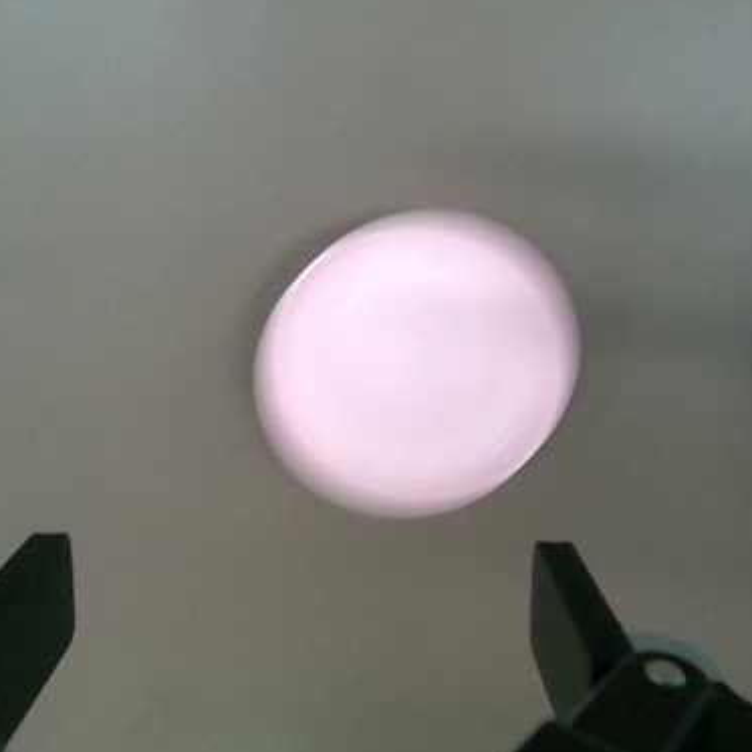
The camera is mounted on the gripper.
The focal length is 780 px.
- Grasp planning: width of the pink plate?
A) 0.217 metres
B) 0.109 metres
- A) 0.217 metres
